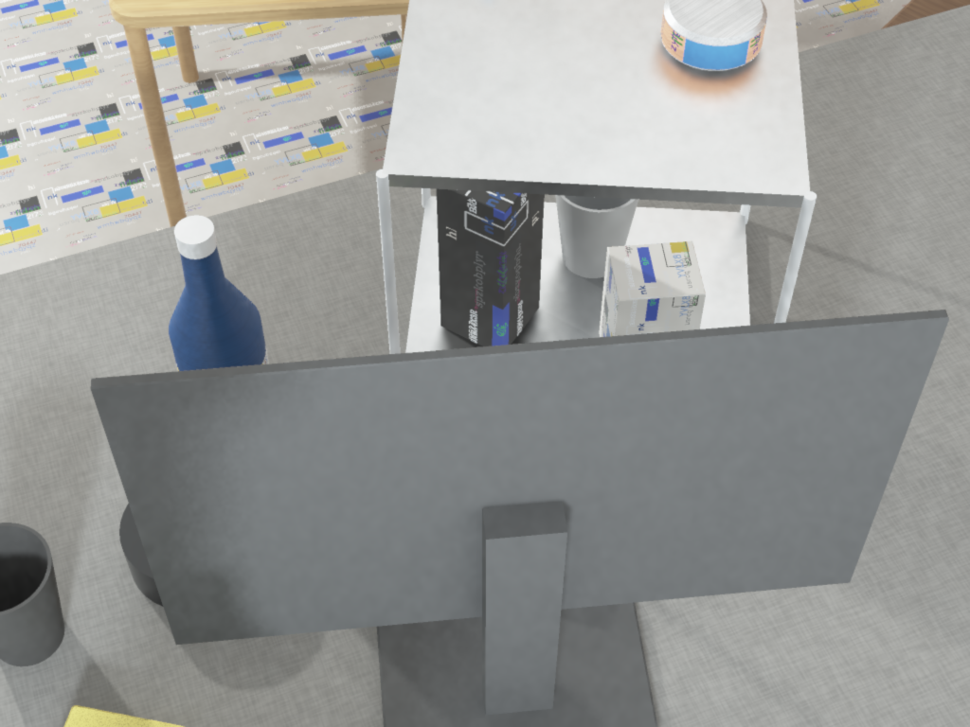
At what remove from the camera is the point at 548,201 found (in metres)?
1.602

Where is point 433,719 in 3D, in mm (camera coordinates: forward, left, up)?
(1230, 42, -288)

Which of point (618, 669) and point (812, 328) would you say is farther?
point (618, 669)

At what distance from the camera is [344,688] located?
4.126 ft

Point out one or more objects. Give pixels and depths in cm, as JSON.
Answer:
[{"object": "box", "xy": [489, 262], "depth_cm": 136.3}]

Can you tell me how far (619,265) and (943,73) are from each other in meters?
0.593

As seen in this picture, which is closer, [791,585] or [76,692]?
[791,585]

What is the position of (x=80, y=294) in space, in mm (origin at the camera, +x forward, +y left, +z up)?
(1521, 404, 69)

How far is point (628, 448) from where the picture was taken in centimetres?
100.0

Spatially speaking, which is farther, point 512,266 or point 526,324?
point 526,324

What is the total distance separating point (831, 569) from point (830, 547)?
1.32 inches

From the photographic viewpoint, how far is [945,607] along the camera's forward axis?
4.283 ft

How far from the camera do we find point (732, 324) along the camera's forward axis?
1.481m

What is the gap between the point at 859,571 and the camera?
1.327 meters

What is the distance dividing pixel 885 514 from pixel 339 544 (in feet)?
1.811

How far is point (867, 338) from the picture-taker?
93.3 centimetres

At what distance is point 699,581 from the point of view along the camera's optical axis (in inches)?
45.29

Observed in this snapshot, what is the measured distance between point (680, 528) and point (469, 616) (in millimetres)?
182
